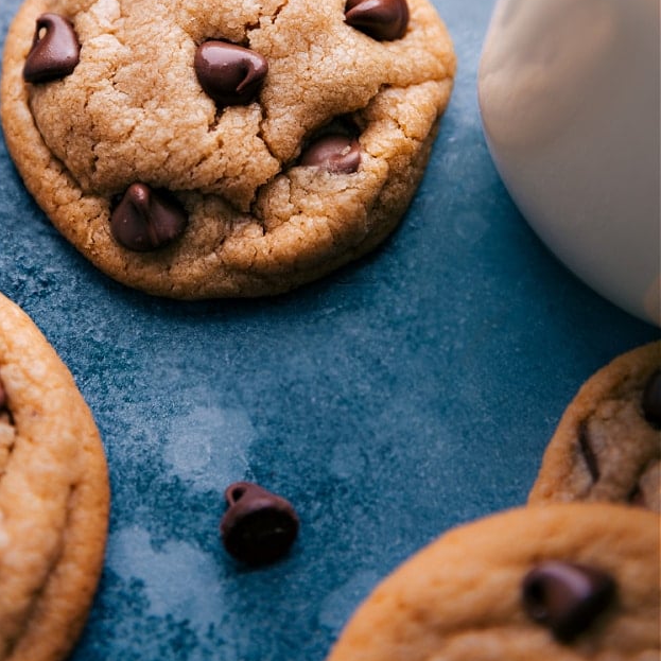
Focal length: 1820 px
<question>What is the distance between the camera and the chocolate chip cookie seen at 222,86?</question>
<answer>About 10.6 inches.</answer>
